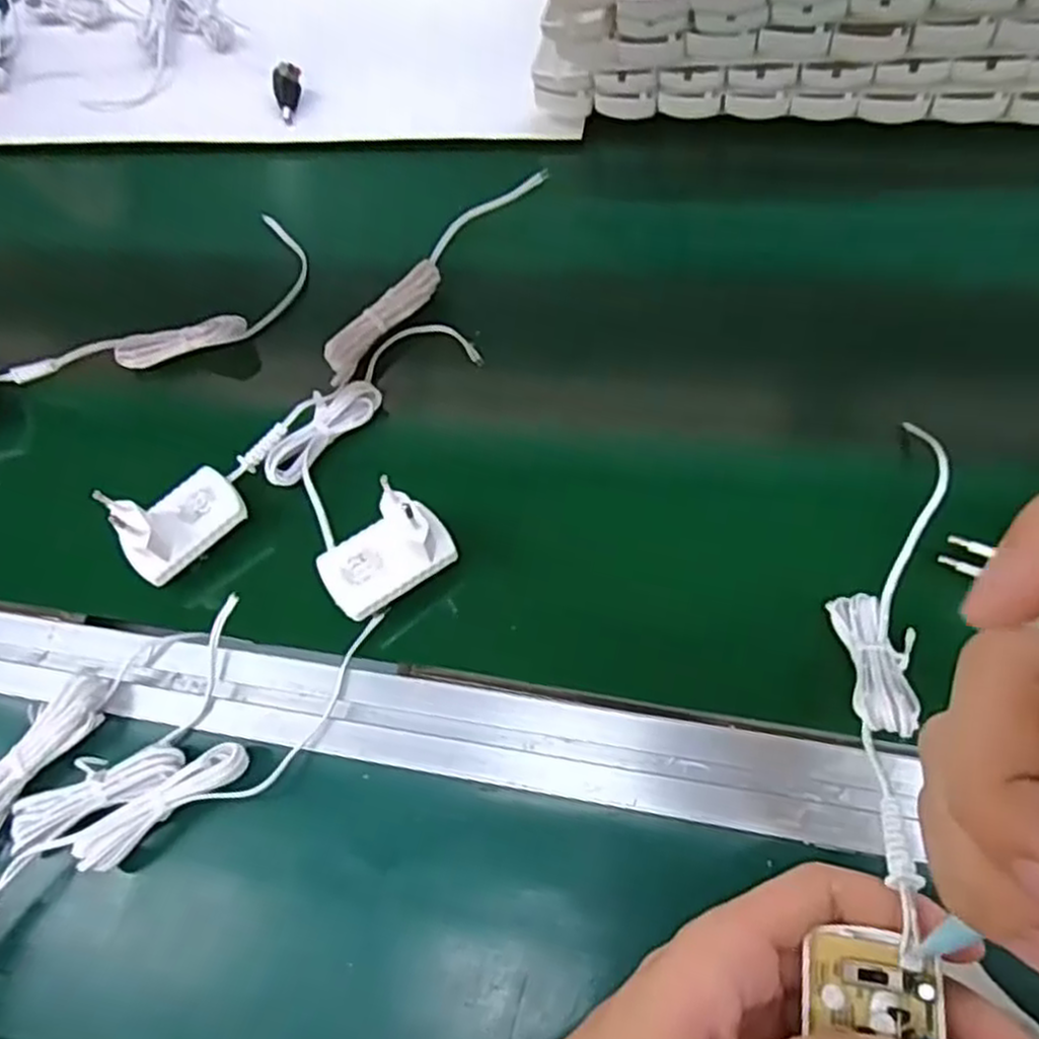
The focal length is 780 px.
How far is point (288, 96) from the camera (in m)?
0.540
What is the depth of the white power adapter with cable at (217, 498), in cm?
43.1
